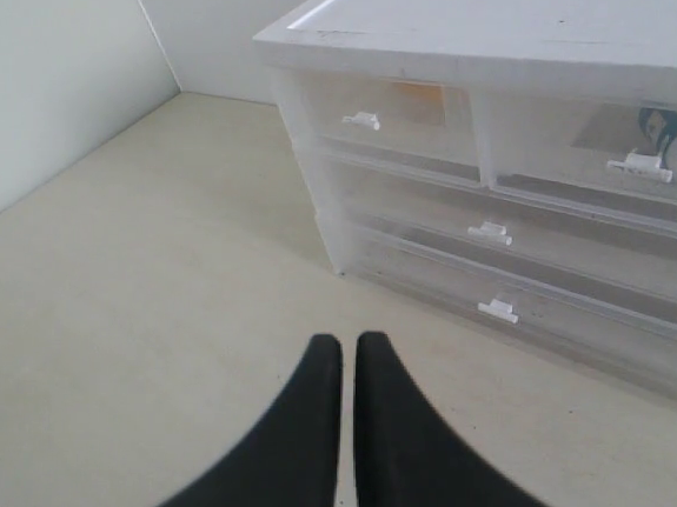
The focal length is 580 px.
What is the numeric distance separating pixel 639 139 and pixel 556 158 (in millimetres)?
47

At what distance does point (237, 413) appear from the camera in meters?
0.48

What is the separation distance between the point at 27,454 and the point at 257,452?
0.52 m

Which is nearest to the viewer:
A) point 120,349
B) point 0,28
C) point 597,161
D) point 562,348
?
point 597,161

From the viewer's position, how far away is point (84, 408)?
53.0 centimetres

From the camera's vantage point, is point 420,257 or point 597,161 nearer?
point 597,161

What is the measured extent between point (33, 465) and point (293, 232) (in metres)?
0.32

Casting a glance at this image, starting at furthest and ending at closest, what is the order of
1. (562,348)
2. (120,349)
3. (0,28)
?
(0,28)
(120,349)
(562,348)

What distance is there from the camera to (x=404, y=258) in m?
0.49

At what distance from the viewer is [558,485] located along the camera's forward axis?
372mm

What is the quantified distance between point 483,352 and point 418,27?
0.822 ft

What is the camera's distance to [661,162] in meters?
0.29

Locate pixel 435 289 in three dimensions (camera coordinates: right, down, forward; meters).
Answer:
(0.082, 0.031, 0.491)

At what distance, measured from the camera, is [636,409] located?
1.293ft

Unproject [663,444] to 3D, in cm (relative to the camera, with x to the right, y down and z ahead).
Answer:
(20.5, 12.0, 37.2)

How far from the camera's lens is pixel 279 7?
74.1cm

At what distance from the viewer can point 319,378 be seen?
0.318 feet

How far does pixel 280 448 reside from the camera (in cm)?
7.7

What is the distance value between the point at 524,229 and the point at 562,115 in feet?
0.31

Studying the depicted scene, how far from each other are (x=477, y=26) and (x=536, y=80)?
7.0 centimetres

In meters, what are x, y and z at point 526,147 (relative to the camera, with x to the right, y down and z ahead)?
(0.111, -0.062, 0.337)

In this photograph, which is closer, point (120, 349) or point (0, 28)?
point (120, 349)

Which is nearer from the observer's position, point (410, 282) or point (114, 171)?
point (410, 282)
